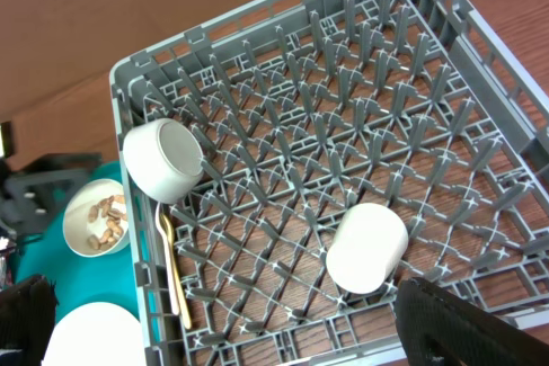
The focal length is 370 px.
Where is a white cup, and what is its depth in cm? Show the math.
Location: (369, 246)
Endpoints: (336, 233), (397, 264)
Apparent span = sqrt((397 - 336)**2 + (264 - 233)**2) = 68 px
True span ~ 6.5 cm
Distance = focal length * true span / apparent span = 370 * 6.5 / 68 = 35.4 cm
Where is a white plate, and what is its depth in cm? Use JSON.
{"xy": [96, 338], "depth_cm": 51.7}
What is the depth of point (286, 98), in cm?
54.5
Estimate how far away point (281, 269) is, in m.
0.46
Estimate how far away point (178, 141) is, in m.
0.47
